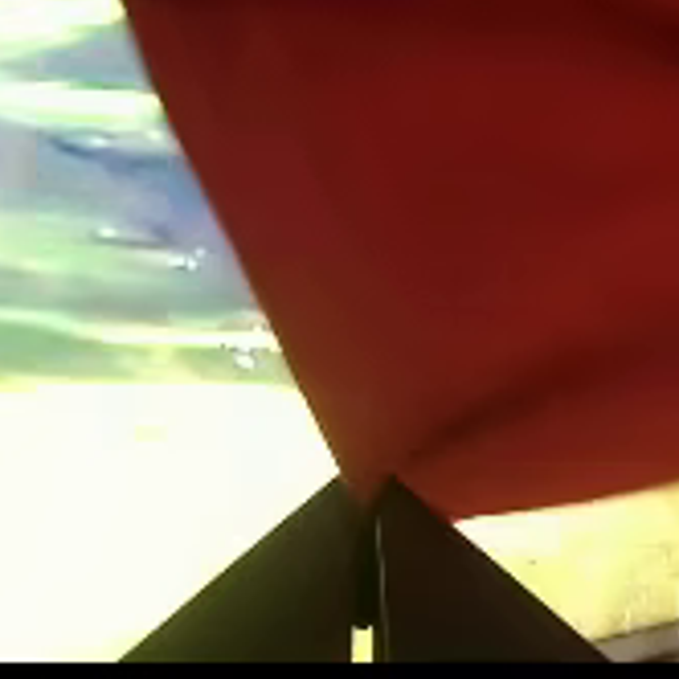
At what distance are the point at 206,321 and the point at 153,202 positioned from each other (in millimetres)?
39

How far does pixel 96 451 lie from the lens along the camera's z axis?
11.20 inches

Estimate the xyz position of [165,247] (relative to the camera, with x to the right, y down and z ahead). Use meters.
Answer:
(-0.051, -0.027, 0.287)

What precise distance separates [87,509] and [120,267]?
7.1 cm

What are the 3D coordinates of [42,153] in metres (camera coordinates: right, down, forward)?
(-0.081, -0.051, 0.269)

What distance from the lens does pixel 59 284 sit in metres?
0.27

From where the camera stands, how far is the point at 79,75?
0.27 m

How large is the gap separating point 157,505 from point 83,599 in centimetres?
3.4

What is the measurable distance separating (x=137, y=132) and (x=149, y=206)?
0.069 feet

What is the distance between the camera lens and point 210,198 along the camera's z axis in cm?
29.2

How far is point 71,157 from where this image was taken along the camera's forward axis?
272 mm

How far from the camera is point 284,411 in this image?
311 mm

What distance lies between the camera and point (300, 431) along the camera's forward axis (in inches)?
12.37

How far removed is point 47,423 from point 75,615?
58mm

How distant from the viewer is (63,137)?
0.27 metres

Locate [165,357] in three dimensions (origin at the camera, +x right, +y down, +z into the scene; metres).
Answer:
(-0.051, 0.005, 0.291)

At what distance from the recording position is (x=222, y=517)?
1.001 feet

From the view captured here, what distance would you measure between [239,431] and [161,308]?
0.05 meters
